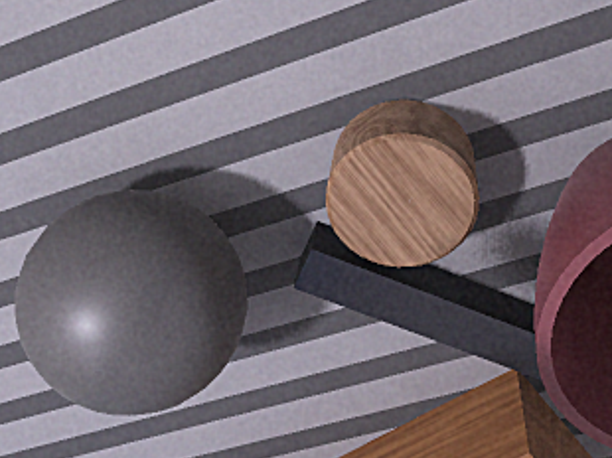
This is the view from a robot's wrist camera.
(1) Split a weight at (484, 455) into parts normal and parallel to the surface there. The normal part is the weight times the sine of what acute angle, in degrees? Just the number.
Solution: 0
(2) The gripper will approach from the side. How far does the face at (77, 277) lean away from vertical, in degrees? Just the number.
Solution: 41
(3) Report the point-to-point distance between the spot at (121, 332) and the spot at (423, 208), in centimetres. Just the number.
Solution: 7.5
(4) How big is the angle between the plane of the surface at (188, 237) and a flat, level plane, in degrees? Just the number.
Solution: 83
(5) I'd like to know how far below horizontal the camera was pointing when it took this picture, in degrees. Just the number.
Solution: 58
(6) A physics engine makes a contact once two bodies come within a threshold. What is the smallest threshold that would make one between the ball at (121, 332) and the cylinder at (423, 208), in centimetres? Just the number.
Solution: 2.6
